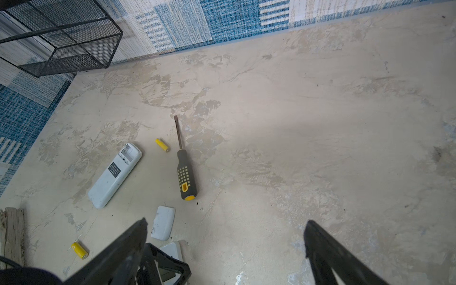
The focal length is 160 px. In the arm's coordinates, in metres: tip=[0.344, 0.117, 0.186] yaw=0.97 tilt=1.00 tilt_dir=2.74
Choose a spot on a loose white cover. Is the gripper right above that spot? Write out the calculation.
Loose white cover: at (163, 223)
Where the gripper would land: (258, 232)
Gap right in the image ≈ -0.163 m
Gap up in the image ≈ 0.015 m
Image right, in the arm's axes = (cos(yaw), sin(yaw)) = (cos(0.97), sin(0.97)) = (0.565, 0.825)
Image up, in the arm's axes = (-sin(yaw), cos(yaw)) = (-0.825, 0.565)
Move = gap right × image right + gap up × image up = -0.163 × (0.565, 0.825) + 0.015 × (-0.825, 0.565) = (-0.104, -0.126) m
Goal = tip + move = (0.344, 0.117) + (-0.104, -0.126) = (0.240, -0.009) m
Distance to move = √((-0.104)² + (-0.126)²) = 0.163 m
Lined up (within 0.02 m)? 0.163 ≥ 0.02, so no
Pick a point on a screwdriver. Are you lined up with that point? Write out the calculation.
Screwdriver: at (186, 177)
Where the gripper would land: (258, 232)
Gap right in the image ≈ -0.114 m
Gap up in the image ≈ 0.081 m
Image right, in the arm's axes = (cos(yaw), sin(yaw)) = (cos(0.97), sin(0.97)) = (0.565, 0.825)
Image up, in the arm's axes = (-sin(yaw), cos(yaw)) = (-0.825, 0.565)
Move = gap right × image right + gap up × image up = -0.114 × (0.565, 0.825) + 0.081 × (-0.825, 0.565) = (-0.131, -0.048) m
Goal = tip + move = (0.344, 0.117) + (-0.131, -0.048) = (0.213, 0.069) m
Distance to move = √((-0.131)² + (-0.048)²) = 0.140 m
Lined up (within 0.02 m)? 0.140 ≥ 0.02, so no
